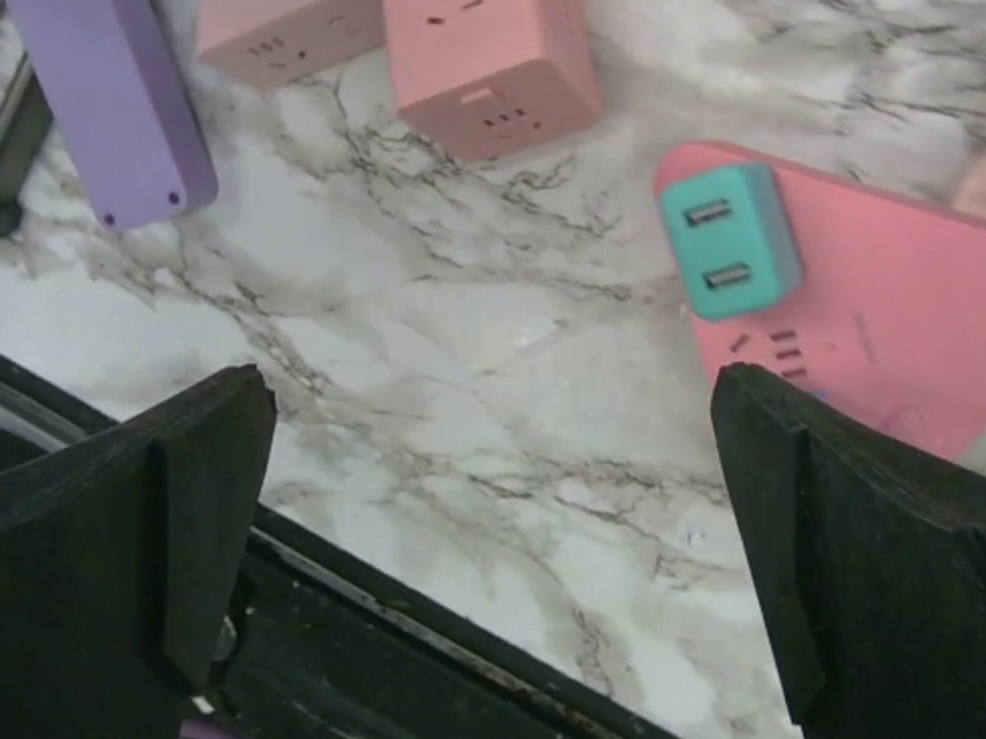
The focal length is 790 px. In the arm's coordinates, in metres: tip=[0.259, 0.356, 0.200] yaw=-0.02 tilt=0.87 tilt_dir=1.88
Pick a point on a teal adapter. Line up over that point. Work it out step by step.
Teal adapter: at (725, 215)
Where the gripper would land: (672, 303)
Error right in the image ≈ 0.033 m
Error up in the image ≈ 0.033 m
Image right, in the arm's axes = (cos(yaw), sin(yaw)) = (cos(-0.02), sin(-0.02)) = (1.000, -0.020)
Image up, in the arm's axes = (-sin(yaw), cos(yaw)) = (0.020, 1.000)
Move = error right · image right + error up · image up = 0.033 · (1.000, -0.020) + 0.033 · (0.020, 1.000) = (0.034, 0.032) m
New position = tip + move = (0.259, 0.356) + (0.034, 0.032) = (0.293, 0.388) m
Length of the move = √(0.034² + 0.032²) = 0.047 m
Lined up to begin with (within 0.02 m)? 0.047 ≥ 0.02, so no
